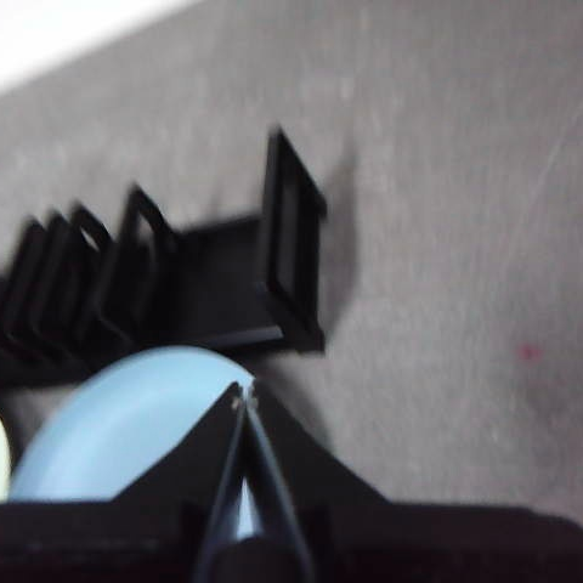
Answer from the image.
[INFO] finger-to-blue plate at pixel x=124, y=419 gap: 24 centimetres
